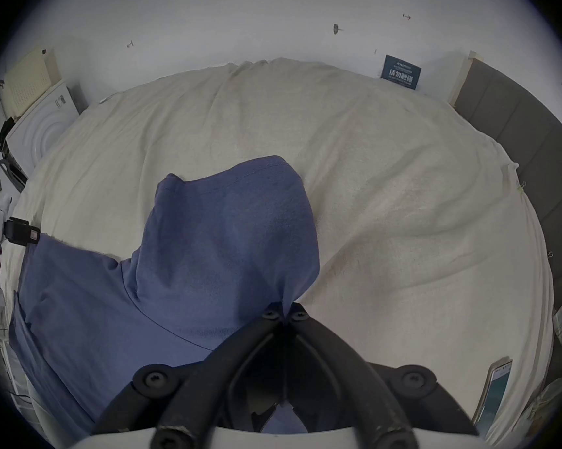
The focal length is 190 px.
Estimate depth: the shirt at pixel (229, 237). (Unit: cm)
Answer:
about 14.8 cm
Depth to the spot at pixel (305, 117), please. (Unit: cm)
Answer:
about 26.5 cm
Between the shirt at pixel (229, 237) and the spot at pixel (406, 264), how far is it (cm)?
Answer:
about 16.2 cm
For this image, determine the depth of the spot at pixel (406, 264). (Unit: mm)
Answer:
about 145 mm
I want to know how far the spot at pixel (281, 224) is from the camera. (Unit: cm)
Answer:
about 14.3 cm
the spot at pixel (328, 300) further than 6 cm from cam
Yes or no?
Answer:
yes
